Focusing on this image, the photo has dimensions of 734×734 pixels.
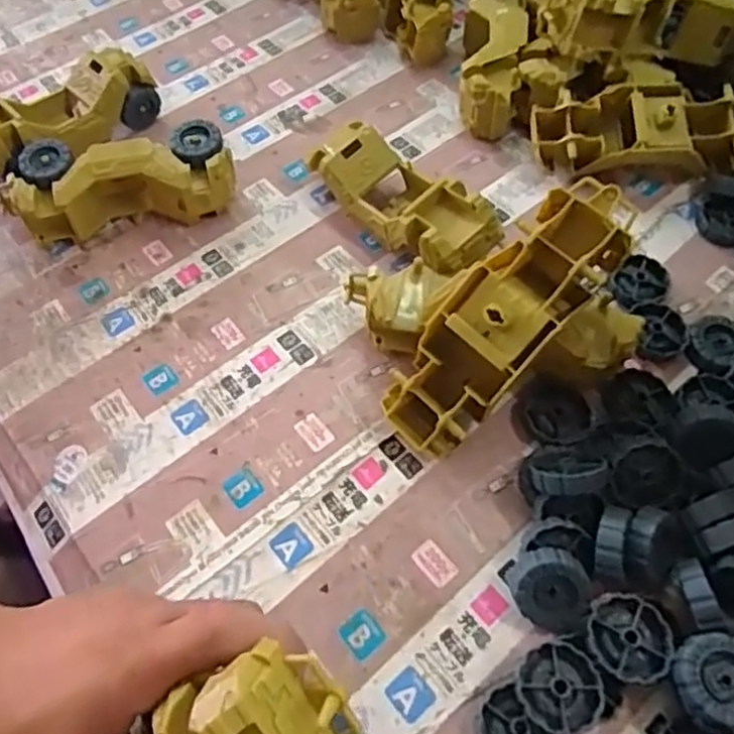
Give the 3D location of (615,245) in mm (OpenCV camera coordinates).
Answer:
(132, -69, 392)

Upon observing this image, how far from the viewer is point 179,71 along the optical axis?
62.2cm

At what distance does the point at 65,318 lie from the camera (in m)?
0.473

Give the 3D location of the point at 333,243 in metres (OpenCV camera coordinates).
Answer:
(-0.028, -0.095, 0.515)

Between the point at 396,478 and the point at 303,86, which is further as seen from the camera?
the point at 303,86

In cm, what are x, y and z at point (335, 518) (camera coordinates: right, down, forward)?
(-2.2, 8.5, 41.6)

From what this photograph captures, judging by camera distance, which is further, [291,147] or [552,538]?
[291,147]

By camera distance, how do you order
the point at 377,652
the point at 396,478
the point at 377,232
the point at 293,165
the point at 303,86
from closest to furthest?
the point at 377,652 → the point at 396,478 → the point at 377,232 → the point at 293,165 → the point at 303,86

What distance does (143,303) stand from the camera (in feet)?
1.580

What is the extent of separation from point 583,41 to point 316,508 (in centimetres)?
39.4

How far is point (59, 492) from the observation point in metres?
0.414

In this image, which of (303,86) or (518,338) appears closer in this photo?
(518,338)

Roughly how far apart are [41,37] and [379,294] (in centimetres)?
49.9

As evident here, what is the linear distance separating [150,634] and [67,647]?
3.9cm

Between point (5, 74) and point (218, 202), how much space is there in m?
0.303

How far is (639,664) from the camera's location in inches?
14.81

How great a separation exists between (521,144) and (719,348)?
0.721 ft

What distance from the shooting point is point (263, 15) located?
668 mm

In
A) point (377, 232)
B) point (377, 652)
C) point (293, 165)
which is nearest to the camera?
point (377, 652)

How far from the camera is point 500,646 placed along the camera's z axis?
0.392 meters

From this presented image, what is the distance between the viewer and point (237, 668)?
25.8cm

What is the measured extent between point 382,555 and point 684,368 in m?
0.231

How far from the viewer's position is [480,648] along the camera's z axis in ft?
1.284
